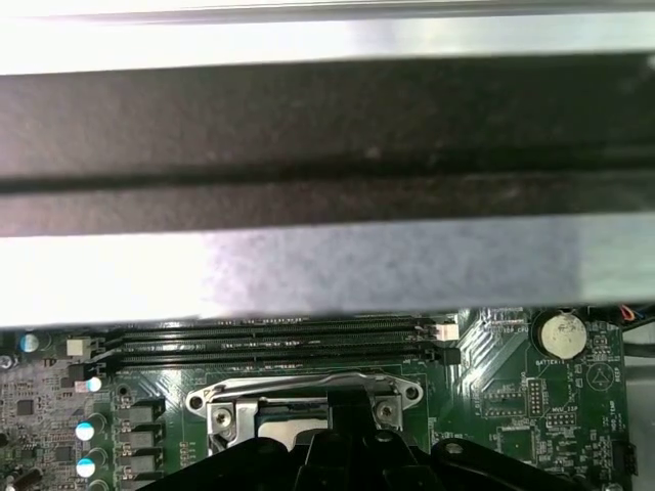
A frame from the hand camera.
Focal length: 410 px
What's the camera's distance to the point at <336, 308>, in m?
About 0.029 m
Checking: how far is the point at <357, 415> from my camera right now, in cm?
About 13.1 cm
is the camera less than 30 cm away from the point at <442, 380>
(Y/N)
Y
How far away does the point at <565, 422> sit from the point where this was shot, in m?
About 0.178 m
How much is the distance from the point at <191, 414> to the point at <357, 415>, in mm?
About 84 mm
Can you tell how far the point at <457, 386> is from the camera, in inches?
About 7.0 in
